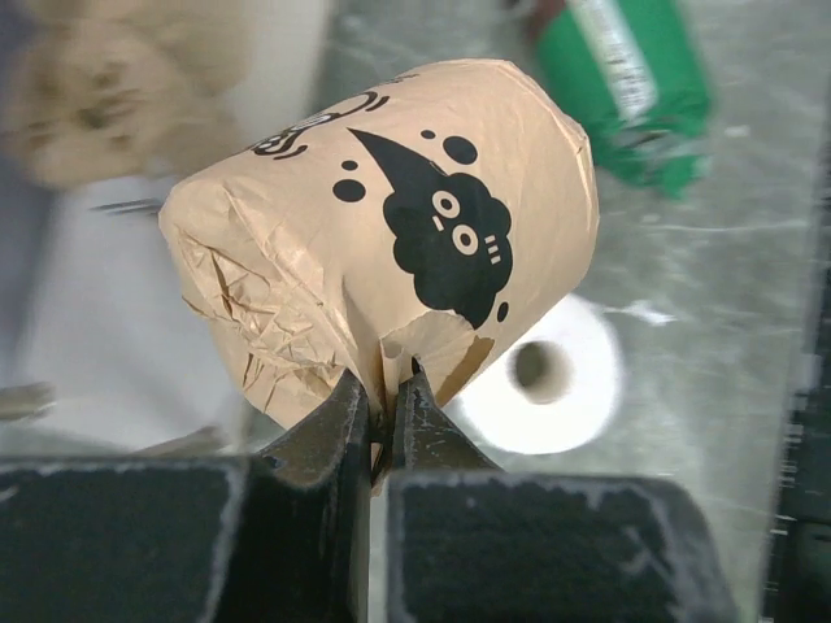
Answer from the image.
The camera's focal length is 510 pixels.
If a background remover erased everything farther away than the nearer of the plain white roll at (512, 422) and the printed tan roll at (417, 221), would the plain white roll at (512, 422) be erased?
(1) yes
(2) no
(1) yes
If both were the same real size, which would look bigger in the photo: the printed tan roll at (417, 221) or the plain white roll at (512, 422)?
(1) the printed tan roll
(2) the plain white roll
(1) the printed tan roll
